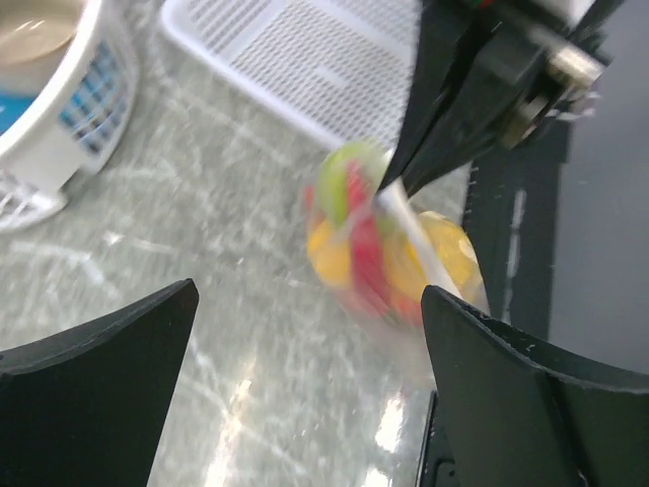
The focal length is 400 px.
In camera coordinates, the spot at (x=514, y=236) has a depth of 497 millimeters.
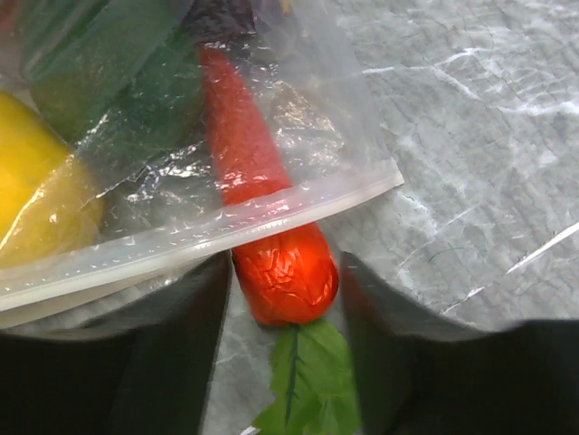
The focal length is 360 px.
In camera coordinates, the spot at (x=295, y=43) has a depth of 189 millimeters.
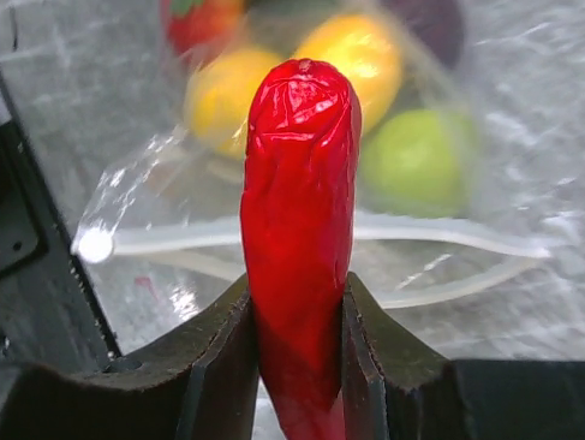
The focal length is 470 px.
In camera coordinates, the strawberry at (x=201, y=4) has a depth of 302 millimeters.
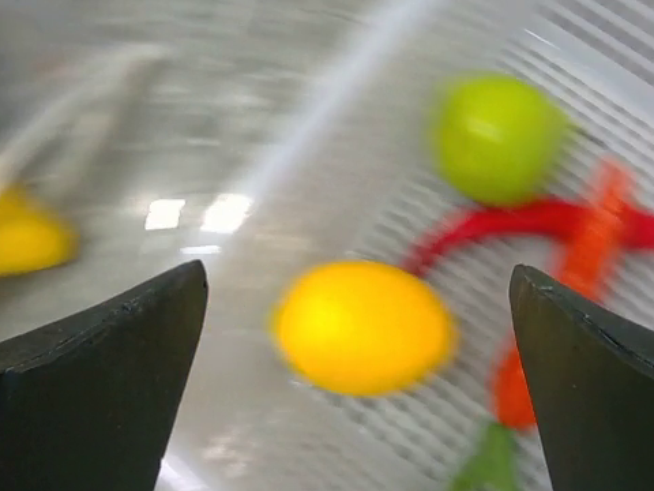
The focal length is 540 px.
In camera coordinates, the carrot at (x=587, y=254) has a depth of 280 millimeters.
